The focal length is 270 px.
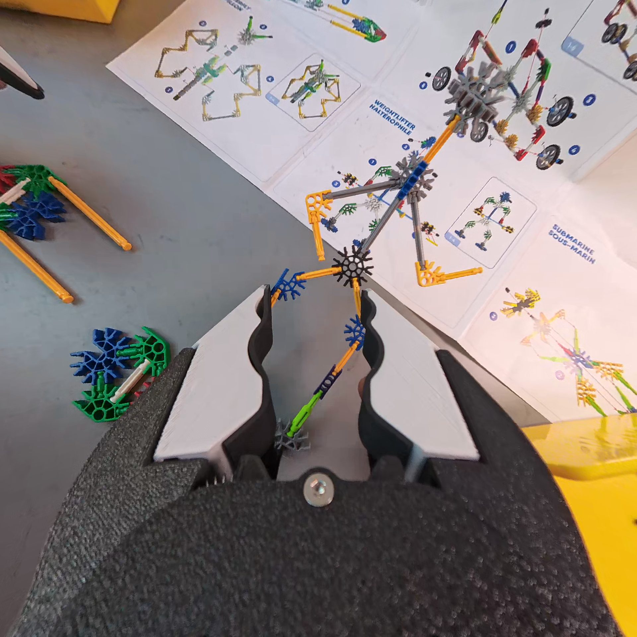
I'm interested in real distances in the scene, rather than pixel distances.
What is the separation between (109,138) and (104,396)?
0.680ft

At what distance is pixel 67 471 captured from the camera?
0.17 m

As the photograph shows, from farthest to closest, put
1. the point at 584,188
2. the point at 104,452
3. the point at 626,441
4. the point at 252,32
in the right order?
the point at 252,32 > the point at 584,188 > the point at 626,441 > the point at 104,452

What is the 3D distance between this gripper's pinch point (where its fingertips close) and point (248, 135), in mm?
170

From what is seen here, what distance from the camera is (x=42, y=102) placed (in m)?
0.23

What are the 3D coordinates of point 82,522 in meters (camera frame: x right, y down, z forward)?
(-0.044, 0.038, 0.050)

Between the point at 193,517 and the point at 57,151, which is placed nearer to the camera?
the point at 193,517

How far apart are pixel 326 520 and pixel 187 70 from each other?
33.9 cm

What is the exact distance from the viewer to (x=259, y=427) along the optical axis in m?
0.07

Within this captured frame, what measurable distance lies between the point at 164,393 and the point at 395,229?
0.645ft

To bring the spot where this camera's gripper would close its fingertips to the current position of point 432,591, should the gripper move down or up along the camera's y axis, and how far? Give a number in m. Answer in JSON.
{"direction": "down", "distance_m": 0.055}

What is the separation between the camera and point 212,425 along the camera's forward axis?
2.67 inches

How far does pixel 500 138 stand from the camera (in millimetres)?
229

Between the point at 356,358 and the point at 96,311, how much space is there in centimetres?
18.9

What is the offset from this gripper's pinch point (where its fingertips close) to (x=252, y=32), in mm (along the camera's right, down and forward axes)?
(-61, -250, 95)

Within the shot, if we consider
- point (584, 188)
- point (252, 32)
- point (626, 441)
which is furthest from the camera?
point (252, 32)

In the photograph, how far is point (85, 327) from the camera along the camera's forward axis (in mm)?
188

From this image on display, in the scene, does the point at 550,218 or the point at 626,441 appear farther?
the point at 550,218

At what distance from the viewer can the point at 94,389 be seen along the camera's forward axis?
0.17 metres

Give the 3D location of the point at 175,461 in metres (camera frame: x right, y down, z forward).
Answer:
(-0.033, 0.033, 0.061)

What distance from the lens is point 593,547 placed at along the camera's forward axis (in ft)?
0.54

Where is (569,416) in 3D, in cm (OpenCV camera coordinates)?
(17.5, 6.9, 18.7)

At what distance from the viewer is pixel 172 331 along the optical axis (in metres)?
0.19

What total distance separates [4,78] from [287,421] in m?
0.25

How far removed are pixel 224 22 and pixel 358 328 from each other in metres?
0.32

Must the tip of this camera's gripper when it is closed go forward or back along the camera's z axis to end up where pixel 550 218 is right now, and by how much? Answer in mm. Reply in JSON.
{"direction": "forward", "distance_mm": 66}
